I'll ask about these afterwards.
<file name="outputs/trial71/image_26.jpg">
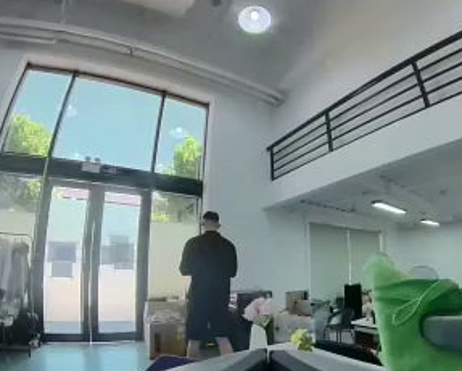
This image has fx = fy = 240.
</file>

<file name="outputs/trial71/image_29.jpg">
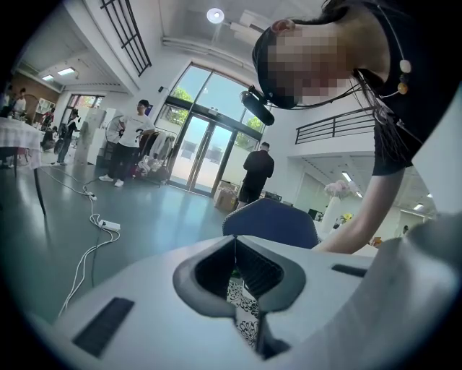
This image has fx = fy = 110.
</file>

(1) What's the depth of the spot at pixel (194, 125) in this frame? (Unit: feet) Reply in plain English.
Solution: It's roughly 10.0 feet from the lens.
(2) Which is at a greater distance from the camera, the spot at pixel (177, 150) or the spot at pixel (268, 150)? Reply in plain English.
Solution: I'd go with the spot at pixel (177, 150).
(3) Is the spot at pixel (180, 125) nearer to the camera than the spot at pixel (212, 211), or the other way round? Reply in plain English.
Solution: Looks like the spot at pixel (212, 211).
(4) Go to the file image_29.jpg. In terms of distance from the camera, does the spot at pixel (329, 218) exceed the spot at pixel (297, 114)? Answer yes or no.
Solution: No
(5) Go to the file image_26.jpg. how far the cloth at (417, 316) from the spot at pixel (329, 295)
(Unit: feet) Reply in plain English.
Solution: About 18.1 feet apart.
